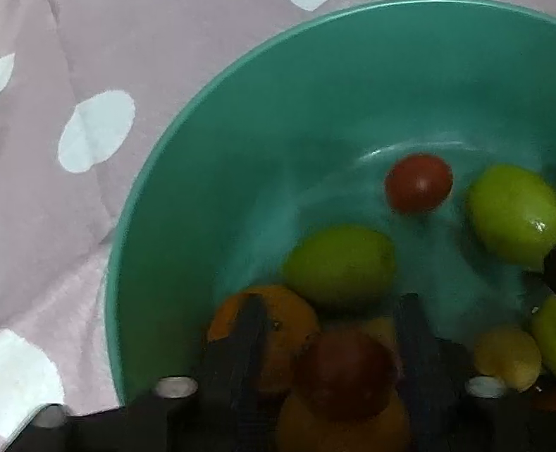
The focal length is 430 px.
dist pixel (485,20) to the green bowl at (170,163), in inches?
5.2in.

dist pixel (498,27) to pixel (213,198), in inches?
5.2in.

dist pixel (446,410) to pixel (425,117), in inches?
5.8in.

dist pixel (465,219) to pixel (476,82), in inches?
2.4in.

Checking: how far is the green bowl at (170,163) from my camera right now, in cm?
15.0cm.

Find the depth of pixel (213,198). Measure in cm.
17.0cm.

